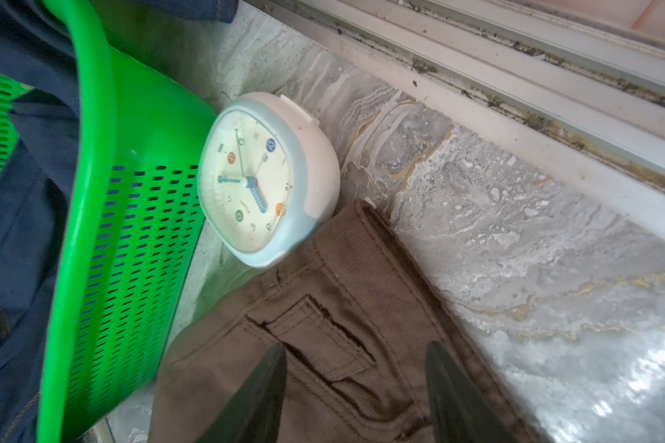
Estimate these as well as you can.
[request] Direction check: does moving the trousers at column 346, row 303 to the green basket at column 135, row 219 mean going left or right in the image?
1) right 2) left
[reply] 2) left
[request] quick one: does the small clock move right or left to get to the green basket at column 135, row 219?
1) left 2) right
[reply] 1) left
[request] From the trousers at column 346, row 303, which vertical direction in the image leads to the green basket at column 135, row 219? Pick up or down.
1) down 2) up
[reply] 2) up
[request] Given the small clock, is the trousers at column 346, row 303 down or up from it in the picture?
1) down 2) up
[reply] 1) down
